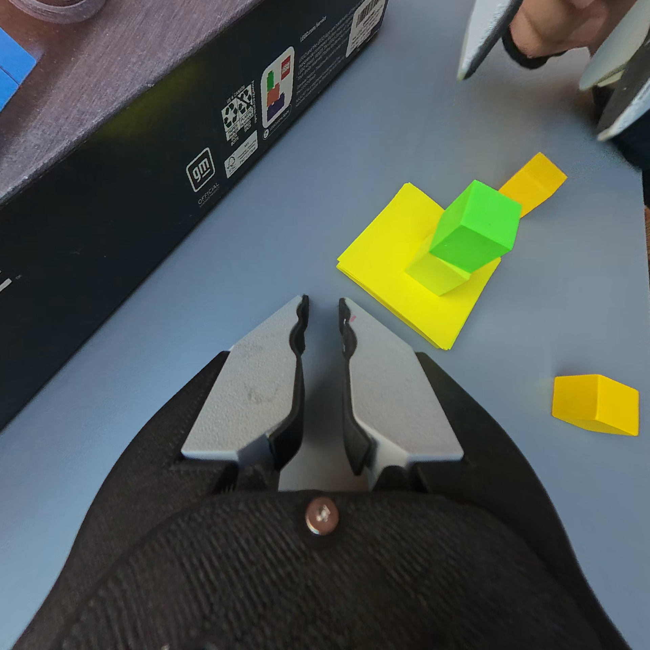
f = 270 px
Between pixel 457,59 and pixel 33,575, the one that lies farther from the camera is pixel 457,59.
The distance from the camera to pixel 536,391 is 16.6 cm.
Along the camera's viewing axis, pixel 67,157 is 8.0 cm out.
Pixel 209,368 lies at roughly 8.8 cm from the camera.
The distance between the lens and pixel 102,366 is 12.8 cm.
